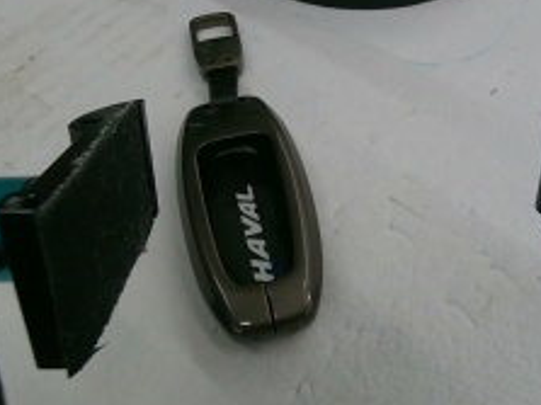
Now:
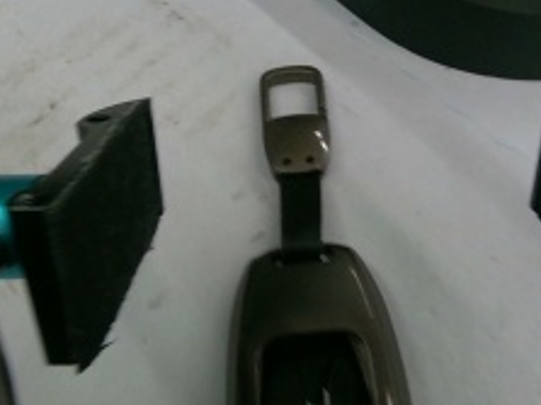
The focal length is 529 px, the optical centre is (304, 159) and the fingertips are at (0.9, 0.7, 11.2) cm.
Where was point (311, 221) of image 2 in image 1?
[230, 88]
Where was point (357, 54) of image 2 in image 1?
[260, 7]
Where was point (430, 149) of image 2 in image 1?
[317, 53]
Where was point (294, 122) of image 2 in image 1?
[216, 42]
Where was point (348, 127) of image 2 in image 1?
[256, 47]
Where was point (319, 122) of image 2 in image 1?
[233, 40]
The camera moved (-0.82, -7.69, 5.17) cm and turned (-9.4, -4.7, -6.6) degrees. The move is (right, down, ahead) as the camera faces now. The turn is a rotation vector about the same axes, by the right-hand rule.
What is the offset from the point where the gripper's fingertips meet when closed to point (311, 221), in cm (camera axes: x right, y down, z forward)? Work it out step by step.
Match in image 1: (230, 88)
Lens distortion: small
With the camera's turn undone = (230, 88) rotated by (9.4, 4.7, 6.6) degrees = (286, -8)
Shift in y = -8 − 221 = -229 px
Pixels from centre = -8 − 159 = -167 px
Depth = (focal length × move down − pixels from centre × move ahead) / shift = (529 × (-7.69) − (-167) × 5.17) / (-229) = (-4068.01 − (-863.39)) / (-229) = -3204.62 / (-229) = 14.0 cm
Right of the camera = (x − centre x) × depth / focal length = (311 − 304) × 14.0 / 529 = 0.2 cm
Down from the camera = (y − centre y) × depth / focal length = (221 − 159) × 14.0 / 529 = 1.6 cm
From the fingertips = (right, down, depth) − fingertips = (0.2, 1.6, 14.0) − (0.9, 0.7, 11.2) = (-0.7, 0.9, 2.8) cm
If I closed now, would that point be between the fingertips? no
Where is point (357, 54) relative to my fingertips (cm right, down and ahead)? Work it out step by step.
Match in image 1: (260, 7)
Lens distortion: small
With the camera's turn undone = (260, 7) rotated by (9.4, 4.7, 6.6) degrees = (326, -94)
Shift in y = -94 − 54 = -148 px
Pixels from centre = -94 − 159 = -253 px
Depth = (focal length × move down − pixels from centre × move ahead) / shift = (529 × (-7.69) − (-253) × 5.17) / (-148) = (-4068.01 − (-1308.01)) / (-148) = -2760 / (-148) = 18.6 cm
Right of the camera = (x − centre x) × depth / focal length = (357 − 304) × 18.6 / 529 = 1.9 cm
Down from the camera = (y − centre y) × depth / focal length = (54 − 159) × 18.6 / 529 = -3.7 cm
From the fingertips = (right, down, depth) − fingertips = (1.9, -3.7, 18.6) − (0.9, 0.7, 11.2) = (1.0, -4.4, 7.4) cm
If I closed now, would that point be between the fingertips? no
